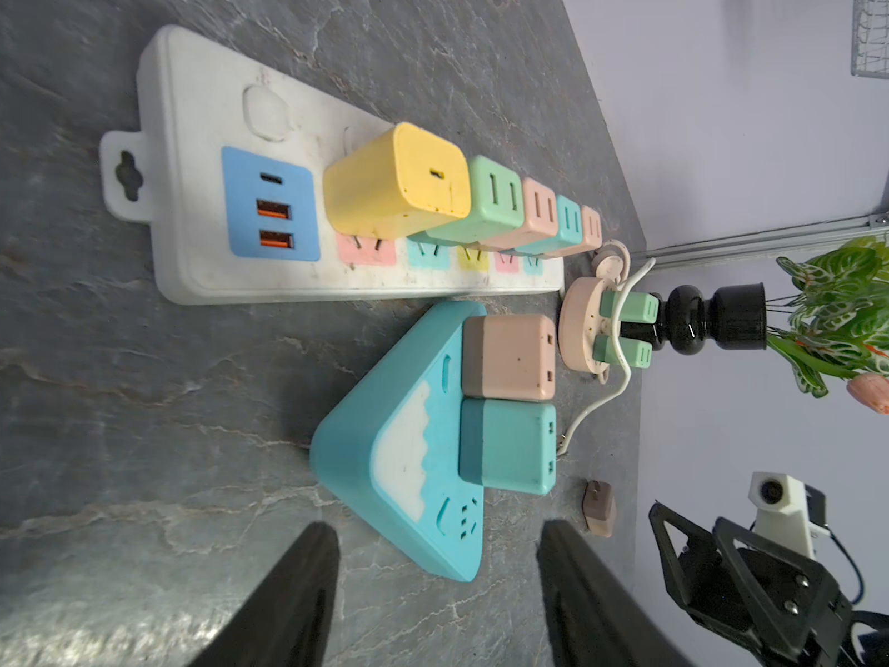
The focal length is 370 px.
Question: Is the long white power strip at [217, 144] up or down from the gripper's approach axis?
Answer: It's up in the gripper's frame.

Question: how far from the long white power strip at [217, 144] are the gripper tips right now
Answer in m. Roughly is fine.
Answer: I estimate 0.13 m.

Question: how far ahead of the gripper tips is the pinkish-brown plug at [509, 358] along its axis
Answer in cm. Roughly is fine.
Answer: 10 cm in the pointing direction.

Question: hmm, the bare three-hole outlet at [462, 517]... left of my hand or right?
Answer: I'm going with right.

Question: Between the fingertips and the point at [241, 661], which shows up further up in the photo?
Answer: The fingertips are further up in the photo.

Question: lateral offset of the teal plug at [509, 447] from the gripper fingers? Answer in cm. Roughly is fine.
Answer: 4 cm right, more or less.

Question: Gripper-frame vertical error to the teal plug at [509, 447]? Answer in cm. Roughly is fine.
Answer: For the arm to point straight at the teal plug at [509, 447], its up/down shift in the end effector's frame is 4 cm down.

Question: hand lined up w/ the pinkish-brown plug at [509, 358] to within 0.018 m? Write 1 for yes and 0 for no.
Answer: 0

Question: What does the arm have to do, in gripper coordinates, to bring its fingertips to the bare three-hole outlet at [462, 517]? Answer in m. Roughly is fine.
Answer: You'd move 0.02 m right, 0.08 m down and 0.07 m forward.

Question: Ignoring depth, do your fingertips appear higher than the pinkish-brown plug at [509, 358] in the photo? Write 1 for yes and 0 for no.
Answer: 0.

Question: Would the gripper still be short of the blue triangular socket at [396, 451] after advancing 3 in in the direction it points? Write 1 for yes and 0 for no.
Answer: 0

